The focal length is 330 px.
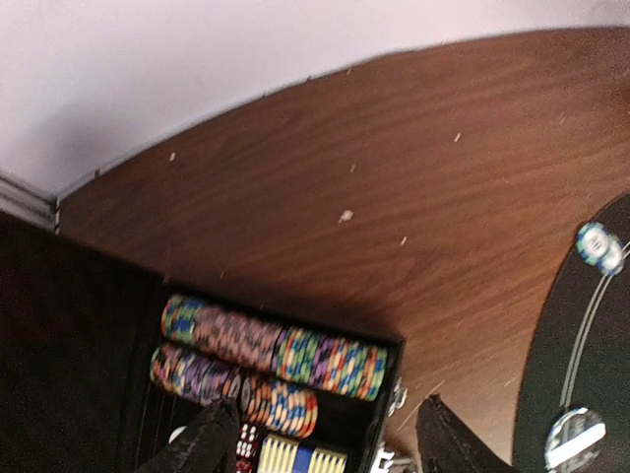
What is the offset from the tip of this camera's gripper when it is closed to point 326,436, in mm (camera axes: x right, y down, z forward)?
(0, 94, 135)

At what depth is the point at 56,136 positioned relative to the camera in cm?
29.2

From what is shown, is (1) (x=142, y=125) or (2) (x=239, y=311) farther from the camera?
(1) (x=142, y=125)

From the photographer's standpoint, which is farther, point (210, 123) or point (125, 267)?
point (210, 123)

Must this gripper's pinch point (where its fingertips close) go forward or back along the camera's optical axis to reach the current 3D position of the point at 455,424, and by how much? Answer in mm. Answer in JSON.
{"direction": "back", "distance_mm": 22}

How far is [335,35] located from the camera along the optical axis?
0.312 metres

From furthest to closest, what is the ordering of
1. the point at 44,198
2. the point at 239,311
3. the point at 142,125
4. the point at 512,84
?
1. the point at 44,198
2. the point at 142,125
3. the point at 512,84
4. the point at 239,311

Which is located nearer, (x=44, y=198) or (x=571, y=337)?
(x=571, y=337)

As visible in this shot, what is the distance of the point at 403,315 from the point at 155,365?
20.9cm

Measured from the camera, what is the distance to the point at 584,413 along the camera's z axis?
0.209 metres

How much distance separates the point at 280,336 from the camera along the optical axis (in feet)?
0.766

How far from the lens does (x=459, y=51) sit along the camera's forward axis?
33.2cm

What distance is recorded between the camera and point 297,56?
0.325m

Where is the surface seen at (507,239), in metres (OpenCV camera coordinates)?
(0.164, -0.006, 0.267)

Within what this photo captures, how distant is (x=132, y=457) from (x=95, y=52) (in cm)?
38.2

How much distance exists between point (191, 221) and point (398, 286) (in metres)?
0.210

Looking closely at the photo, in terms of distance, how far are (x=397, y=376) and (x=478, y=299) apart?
0.099 m

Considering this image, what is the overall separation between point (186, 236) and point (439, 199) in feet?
0.810

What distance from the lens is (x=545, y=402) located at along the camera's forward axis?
8.71 inches

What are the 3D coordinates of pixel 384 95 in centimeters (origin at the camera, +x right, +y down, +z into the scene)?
(6.4, -16.2, 32.5)

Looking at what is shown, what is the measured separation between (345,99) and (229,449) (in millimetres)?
333

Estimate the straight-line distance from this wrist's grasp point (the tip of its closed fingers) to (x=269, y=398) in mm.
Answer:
148

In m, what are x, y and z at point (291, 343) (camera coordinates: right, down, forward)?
(-0.023, 0.069, 0.229)

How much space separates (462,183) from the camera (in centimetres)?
28.7

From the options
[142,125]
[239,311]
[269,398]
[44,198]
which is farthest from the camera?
[44,198]

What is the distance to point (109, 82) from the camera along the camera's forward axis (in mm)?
268

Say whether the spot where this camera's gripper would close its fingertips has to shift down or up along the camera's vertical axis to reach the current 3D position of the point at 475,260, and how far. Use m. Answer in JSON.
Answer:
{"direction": "up", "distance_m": 0.040}
